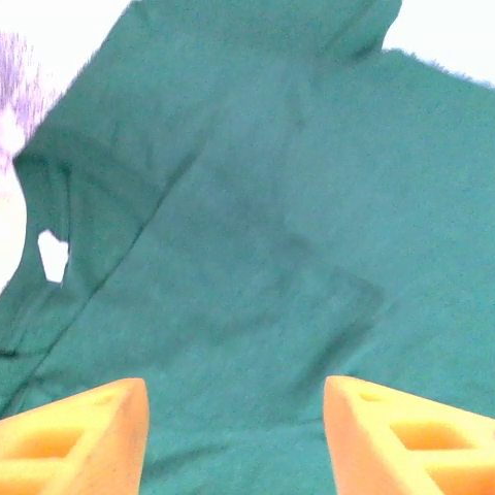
Operator: If only the white tag at (x=54, y=250) can move, must it move right to line up with the gripper? (yes/no)
Robot: yes
Operator: To bring the white tag at (x=54, y=250) to the green cloth at (x=290, y=206), is the motion to the right or to the left in the image?
Robot: right
Operator: Does 40cm of forward motion overshoot the green cloth at (x=290, y=206), in terms of where the gripper's fingertips end up? (yes/no)
Robot: yes
